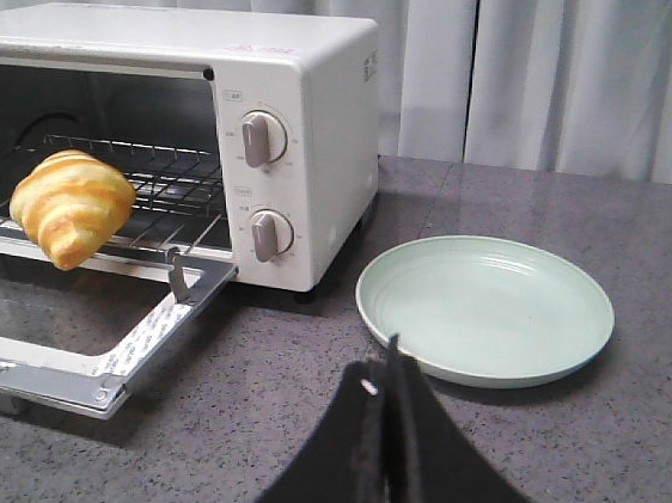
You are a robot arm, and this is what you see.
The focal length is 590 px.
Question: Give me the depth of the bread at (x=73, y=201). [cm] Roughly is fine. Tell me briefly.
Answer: In camera coordinates, the bread at (x=73, y=201) has a depth of 41cm.

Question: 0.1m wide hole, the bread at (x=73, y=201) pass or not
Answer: Yes.

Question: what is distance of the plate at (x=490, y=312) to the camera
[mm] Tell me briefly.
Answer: The plate at (x=490, y=312) is at a depth of 482mm.

